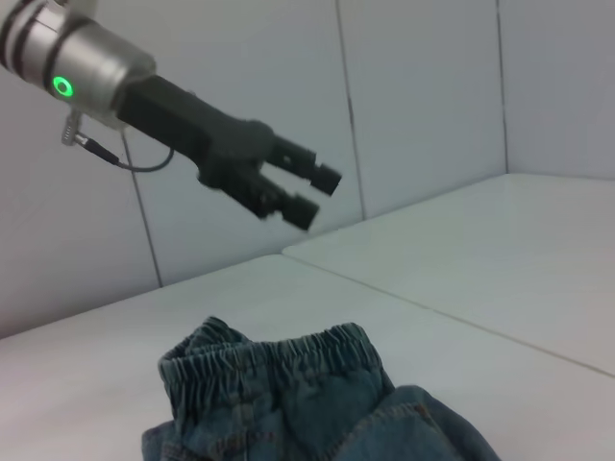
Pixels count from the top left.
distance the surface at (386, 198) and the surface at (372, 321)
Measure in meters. 0.460 m
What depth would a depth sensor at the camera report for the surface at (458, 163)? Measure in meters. 1.159 m
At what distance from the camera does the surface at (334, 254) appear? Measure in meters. 0.899 m
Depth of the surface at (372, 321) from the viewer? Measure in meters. 0.656 m
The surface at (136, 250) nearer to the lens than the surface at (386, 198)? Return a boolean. true
